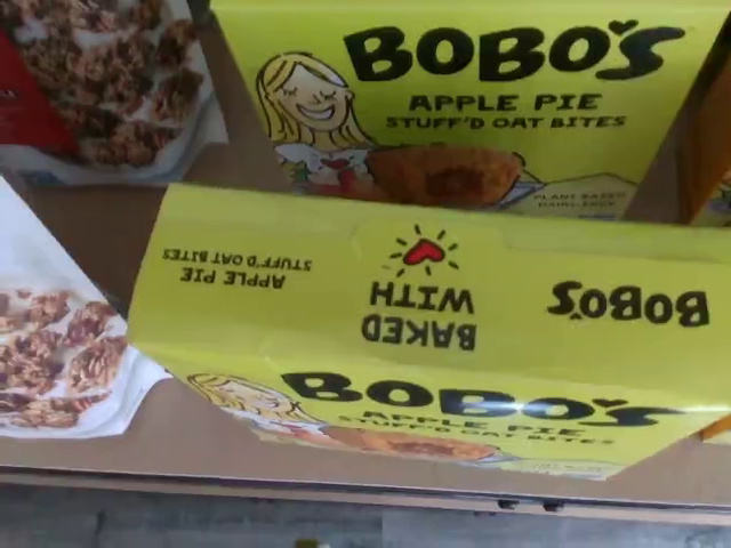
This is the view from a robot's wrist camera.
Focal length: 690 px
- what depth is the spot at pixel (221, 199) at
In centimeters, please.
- It's roughly 19.2 centimeters from the lens.
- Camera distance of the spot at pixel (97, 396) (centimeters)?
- Looks like 29.5 centimeters.
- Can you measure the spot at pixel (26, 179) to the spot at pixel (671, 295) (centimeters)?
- Just about 32.6 centimeters.
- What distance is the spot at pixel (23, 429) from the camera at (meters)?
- I'd estimate 0.307 meters.
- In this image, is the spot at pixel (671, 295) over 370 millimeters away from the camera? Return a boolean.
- False
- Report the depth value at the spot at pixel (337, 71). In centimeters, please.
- It's 23.6 centimeters away.
